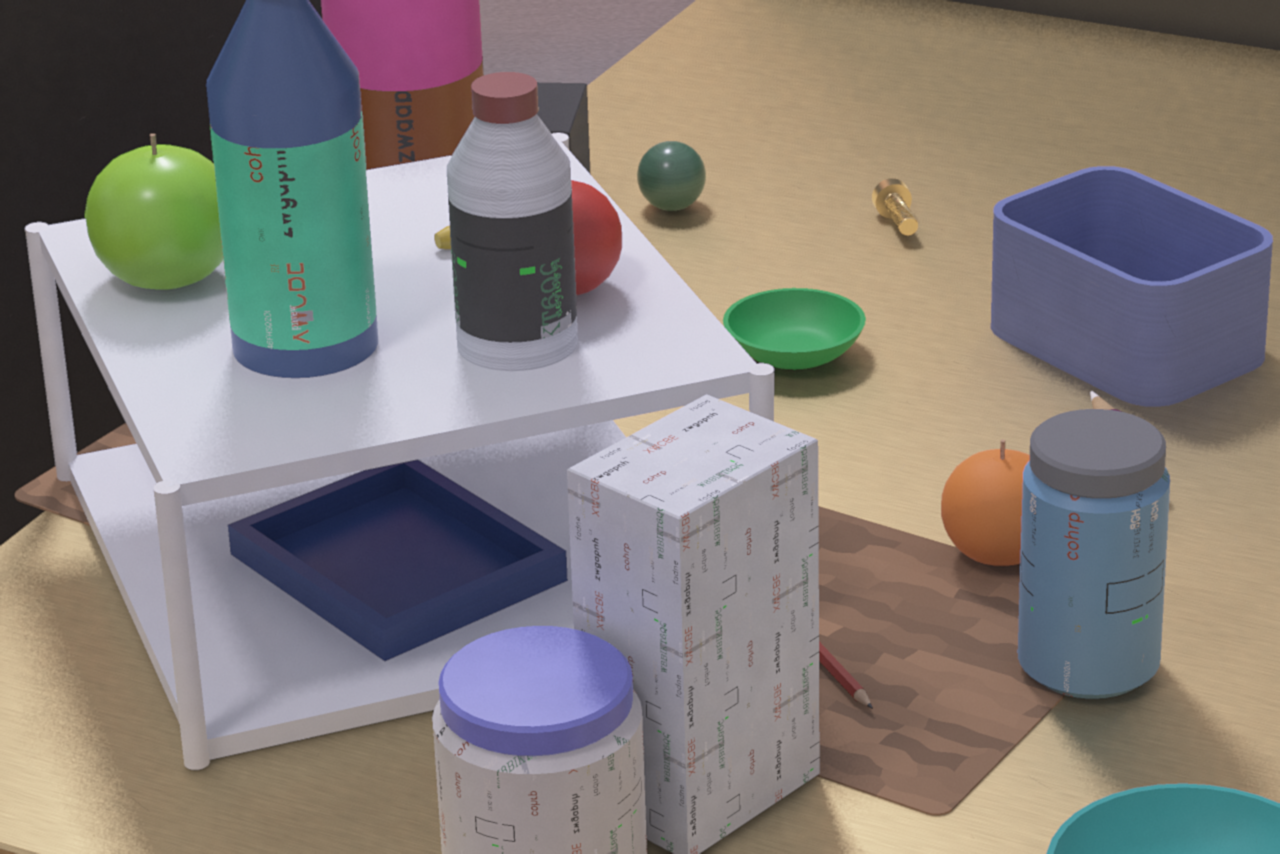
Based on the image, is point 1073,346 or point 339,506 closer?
point 339,506

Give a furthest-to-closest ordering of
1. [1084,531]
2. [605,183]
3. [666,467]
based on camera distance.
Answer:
[605,183] > [1084,531] > [666,467]

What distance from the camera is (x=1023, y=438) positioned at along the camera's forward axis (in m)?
1.80

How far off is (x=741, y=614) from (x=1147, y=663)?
23.5 centimetres

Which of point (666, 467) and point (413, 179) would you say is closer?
point (666, 467)

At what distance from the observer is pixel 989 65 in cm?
225.7

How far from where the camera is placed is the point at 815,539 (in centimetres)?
146.6

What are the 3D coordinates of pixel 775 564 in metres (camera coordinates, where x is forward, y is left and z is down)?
(1.449, -0.059, 0.059)

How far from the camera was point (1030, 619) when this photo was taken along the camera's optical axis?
5.150 feet

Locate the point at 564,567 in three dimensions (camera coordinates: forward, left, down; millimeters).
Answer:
(1656, 37, 69)

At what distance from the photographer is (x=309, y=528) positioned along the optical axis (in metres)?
1.71

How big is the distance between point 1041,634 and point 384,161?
511 mm

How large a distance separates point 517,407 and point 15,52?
710mm

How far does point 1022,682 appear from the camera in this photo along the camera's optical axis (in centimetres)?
158.9

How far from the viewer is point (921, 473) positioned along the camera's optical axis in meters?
1.77

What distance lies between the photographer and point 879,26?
232.4 centimetres

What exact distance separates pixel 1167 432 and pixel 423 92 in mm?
447

